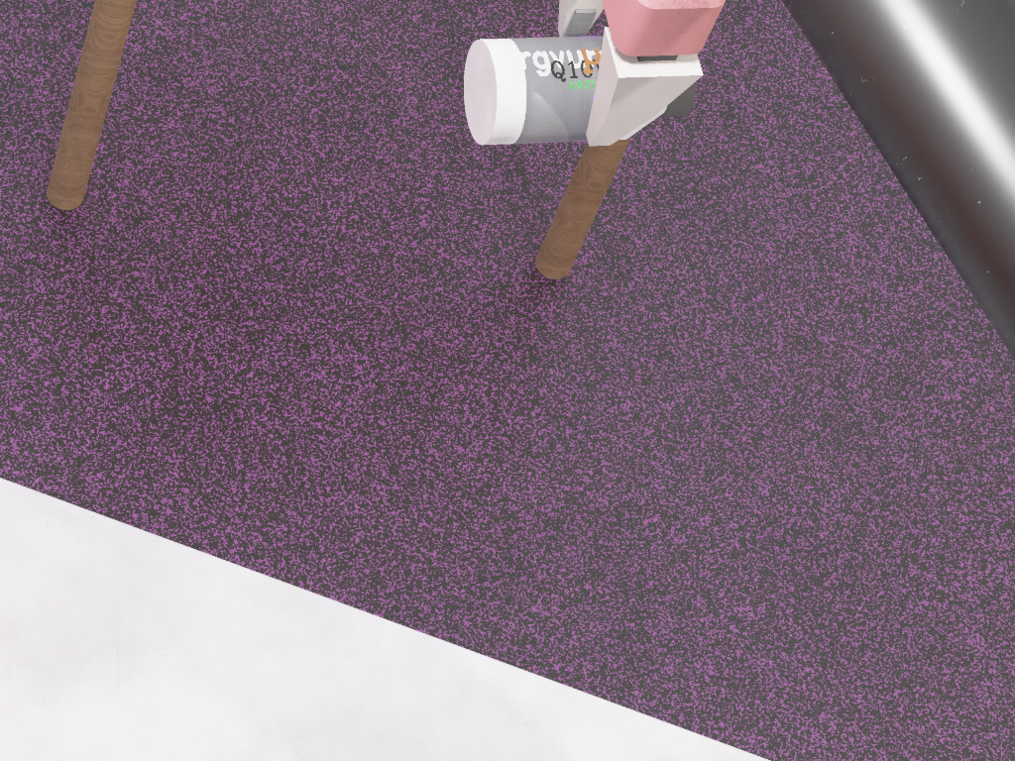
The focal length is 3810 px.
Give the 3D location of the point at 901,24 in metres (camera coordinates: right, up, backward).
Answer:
(0.160, 0.145, -1.549)

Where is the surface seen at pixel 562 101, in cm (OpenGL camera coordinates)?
(2.7, 13.5, -185.1)

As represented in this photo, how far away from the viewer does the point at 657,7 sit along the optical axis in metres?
1.742

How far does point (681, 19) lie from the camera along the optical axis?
175.4 centimetres

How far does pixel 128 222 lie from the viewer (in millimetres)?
2873

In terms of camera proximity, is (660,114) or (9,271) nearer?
(660,114)

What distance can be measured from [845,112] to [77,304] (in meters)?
0.679

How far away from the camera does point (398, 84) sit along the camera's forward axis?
9.873ft

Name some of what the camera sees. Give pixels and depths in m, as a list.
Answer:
- bottle (538, 89): 1.846 m

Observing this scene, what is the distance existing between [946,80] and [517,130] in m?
0.364

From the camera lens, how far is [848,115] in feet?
10.195

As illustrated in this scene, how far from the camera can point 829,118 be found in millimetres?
3100

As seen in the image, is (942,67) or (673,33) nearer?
(942,67)

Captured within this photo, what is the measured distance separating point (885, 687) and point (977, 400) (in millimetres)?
283

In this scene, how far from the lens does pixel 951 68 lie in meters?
1.534

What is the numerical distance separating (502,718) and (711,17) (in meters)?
0.431

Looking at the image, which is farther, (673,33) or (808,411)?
(808,411)

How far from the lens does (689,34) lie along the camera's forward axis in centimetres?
176.6
